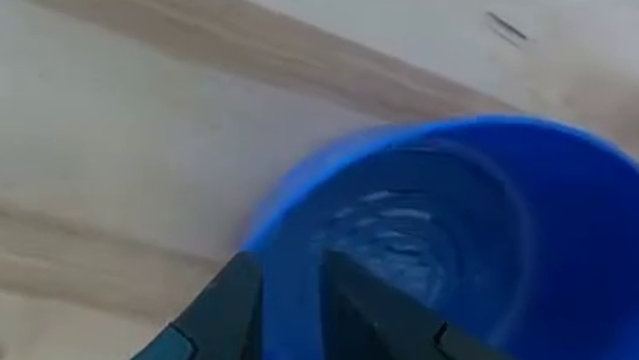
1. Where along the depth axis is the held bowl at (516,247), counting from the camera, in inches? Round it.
7 inches
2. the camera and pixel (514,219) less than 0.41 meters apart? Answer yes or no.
Yes
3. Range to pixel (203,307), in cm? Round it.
8 centimeters
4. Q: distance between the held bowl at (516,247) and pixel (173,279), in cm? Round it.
10 centimeters
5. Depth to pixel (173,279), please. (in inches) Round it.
6 inches
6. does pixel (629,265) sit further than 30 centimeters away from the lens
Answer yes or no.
No
